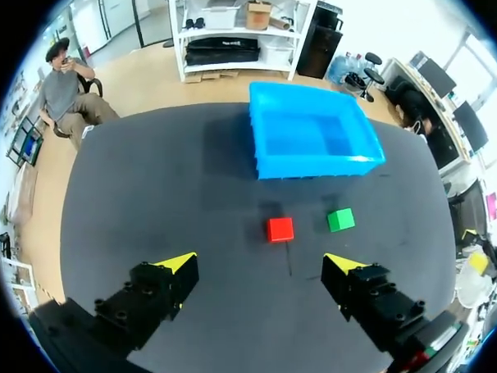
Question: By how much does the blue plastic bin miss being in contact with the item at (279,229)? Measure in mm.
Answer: 63 mm

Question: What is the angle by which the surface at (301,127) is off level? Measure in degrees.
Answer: 2°

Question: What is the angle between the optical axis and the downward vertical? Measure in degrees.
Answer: 23°

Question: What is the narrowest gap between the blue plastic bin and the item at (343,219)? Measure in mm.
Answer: 60 mm

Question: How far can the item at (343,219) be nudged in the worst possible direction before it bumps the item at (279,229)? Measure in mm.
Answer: 70 mm

